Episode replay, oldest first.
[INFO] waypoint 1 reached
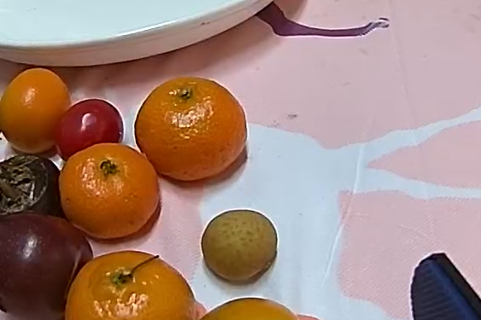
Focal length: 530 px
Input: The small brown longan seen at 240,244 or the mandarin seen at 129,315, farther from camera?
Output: Of the small brown longan seen at 240,244 and the mandarin seen at 129,315, the more distant from the viewpoint is the small brown longan.
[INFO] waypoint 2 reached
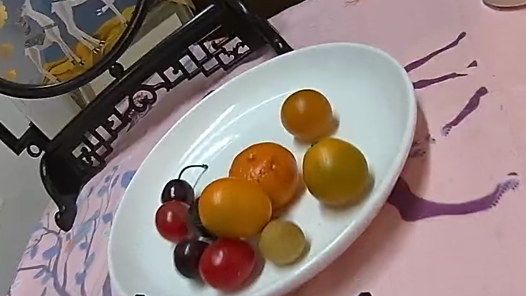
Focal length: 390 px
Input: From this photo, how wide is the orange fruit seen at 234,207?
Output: For the orange fruit seen at 234,207, the width is 0.043 m.
